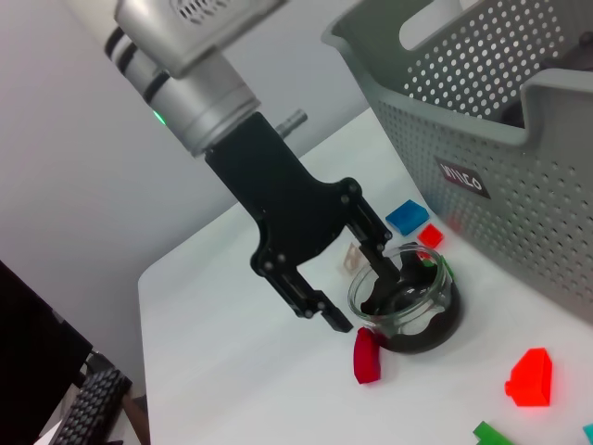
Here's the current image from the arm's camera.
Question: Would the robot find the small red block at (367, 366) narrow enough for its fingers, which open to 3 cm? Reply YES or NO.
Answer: YES

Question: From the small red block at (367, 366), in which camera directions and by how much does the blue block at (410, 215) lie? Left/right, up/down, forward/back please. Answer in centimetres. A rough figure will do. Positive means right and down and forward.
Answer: 6, -11, 12

